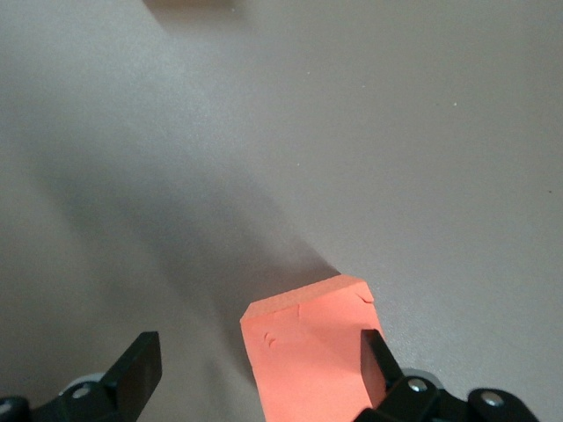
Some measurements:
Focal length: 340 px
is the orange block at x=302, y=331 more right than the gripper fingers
Yes
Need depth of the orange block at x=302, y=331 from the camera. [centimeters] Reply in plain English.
The orange block at x=302, y=331 sits about 14.9 cm away.
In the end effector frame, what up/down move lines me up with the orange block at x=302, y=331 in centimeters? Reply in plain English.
0.9 cm up relative to the gripper axis.
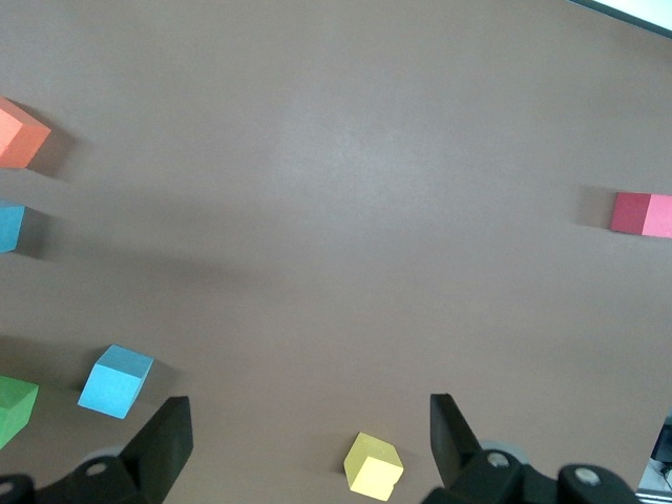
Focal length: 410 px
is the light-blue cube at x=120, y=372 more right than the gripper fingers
No
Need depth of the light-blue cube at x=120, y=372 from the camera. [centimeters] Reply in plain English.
The light-blue cube at x=120, y=372 sits about 50.9 cm away.
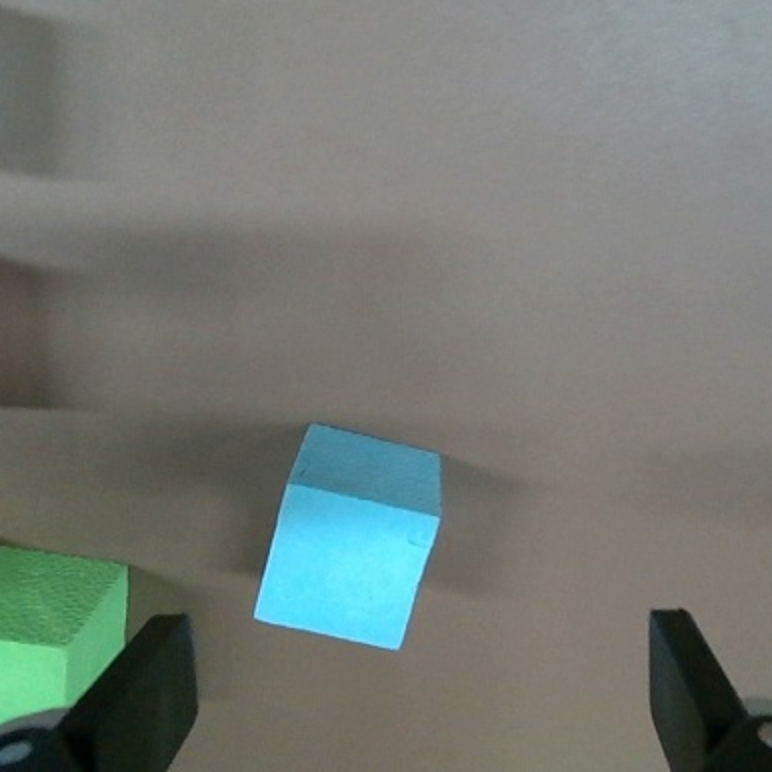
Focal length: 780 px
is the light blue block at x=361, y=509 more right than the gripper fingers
No
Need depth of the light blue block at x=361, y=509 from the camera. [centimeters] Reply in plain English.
The light blue block at x=361, y=509 sits about 29.3 cm away.
